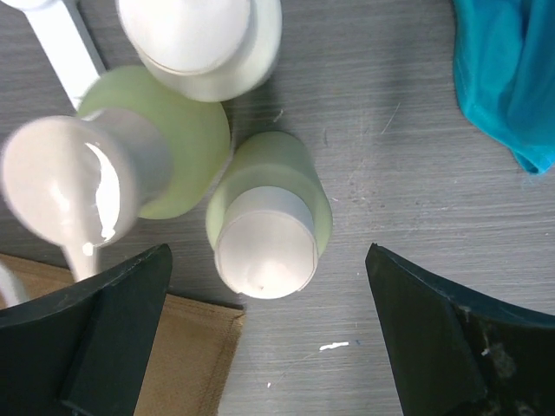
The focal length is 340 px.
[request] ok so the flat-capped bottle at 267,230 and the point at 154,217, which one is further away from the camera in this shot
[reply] point at 154,217
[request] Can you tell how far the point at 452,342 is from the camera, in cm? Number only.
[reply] 7.9
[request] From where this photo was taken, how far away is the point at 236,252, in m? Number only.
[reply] 0.151
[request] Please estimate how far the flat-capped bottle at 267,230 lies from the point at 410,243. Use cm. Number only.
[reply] 22.0
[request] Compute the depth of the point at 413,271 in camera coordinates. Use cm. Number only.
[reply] 11.0
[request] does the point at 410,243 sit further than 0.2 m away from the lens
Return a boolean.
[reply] true
